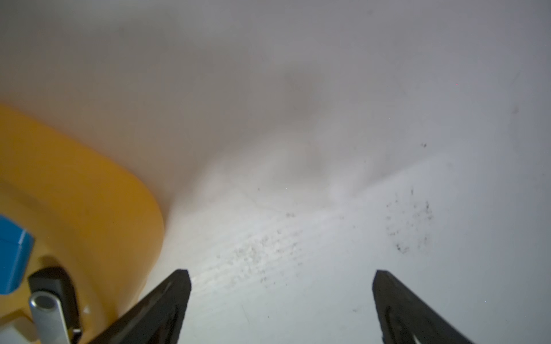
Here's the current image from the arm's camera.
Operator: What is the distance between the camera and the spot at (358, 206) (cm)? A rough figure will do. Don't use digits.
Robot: thirteen centimetres
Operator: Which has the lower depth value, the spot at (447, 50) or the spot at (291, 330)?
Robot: the spot at (447, 50)
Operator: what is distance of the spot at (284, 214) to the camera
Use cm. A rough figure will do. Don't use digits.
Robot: thirteen centimetres
